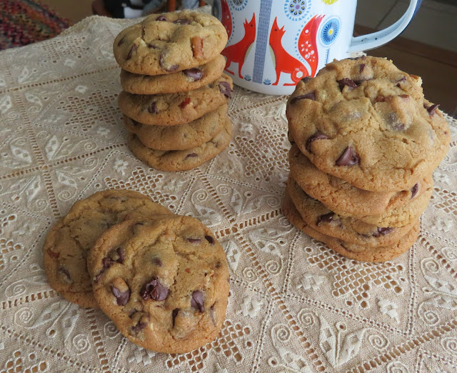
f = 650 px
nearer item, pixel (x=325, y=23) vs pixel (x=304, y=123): pixel (x=304, y=123)
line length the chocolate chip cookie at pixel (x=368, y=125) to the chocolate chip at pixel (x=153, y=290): 14.5 cm
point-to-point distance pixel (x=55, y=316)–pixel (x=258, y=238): 12.7 cm
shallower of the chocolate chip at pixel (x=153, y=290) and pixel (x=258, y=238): the chocolate chip at pixel (x=153, y=290)
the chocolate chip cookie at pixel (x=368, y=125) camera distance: 35.2 cm
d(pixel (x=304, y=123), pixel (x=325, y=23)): 12.1 cm
